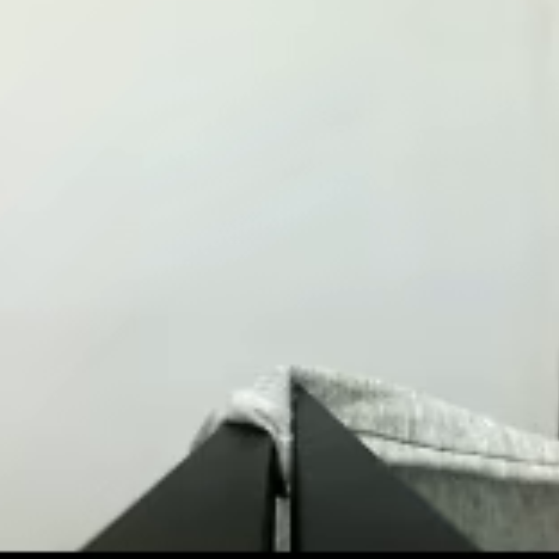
Q: What's the camera's distance to the surface at (73,342) in centimetres? Number only.
A: 48.5
Q: Need depth of the surface at (424,109) from the camera. Use centimetres. Number only.
A: 46.7
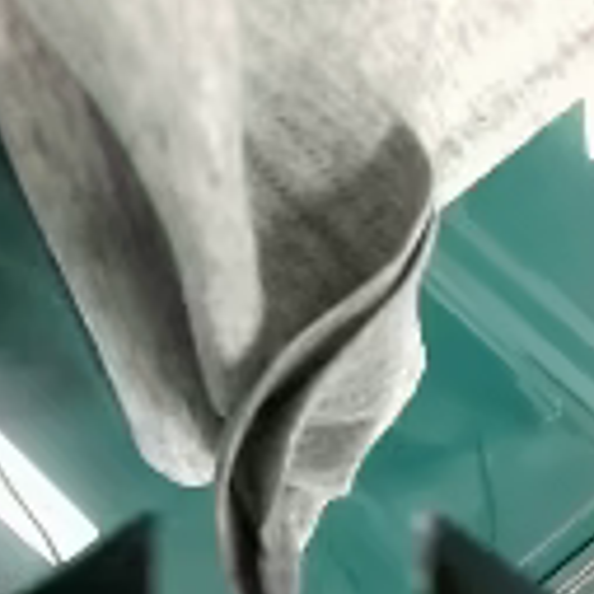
Q: What's the camera's distance to the surface at (441,142) in centimetres? Number only.
A: 19.6
Q: Need depth of the surface at (142,479) from the camera. Use centimetres. Number only.
A: 21.4
